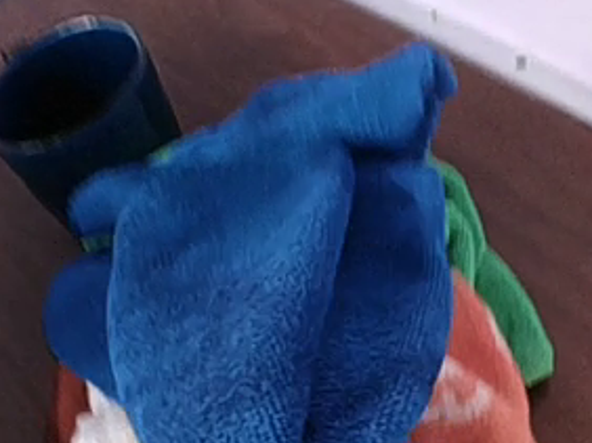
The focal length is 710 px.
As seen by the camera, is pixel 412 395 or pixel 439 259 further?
pixel 439 259

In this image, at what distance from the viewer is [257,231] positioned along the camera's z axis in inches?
7.75

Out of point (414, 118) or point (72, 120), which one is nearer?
point (414, 118)

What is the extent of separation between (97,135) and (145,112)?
2.7cm

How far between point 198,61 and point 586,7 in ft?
0.778

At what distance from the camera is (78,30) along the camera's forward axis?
34.8 centimetres

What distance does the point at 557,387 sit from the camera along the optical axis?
278mm

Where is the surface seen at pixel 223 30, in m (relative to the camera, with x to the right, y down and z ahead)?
(-0.047, -0.125, 0.455)

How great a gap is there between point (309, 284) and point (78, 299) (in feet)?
0.331

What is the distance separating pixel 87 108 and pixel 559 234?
25.7cm

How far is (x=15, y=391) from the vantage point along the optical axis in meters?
0.330

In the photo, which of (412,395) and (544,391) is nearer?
(412,395)

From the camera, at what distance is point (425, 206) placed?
7.84 inches

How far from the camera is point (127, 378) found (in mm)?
167

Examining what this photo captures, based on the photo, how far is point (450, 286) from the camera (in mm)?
180

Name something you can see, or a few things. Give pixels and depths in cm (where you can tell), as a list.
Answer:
- royal blue towel [278,315]: 15.6 cm
- rolled orange-and-white towel [488,441]: 18.8 cm
- navy mug [78,108]

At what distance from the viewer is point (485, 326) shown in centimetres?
20.8

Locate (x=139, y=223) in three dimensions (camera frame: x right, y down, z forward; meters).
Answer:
(-0.048, 0.001, 0.214)
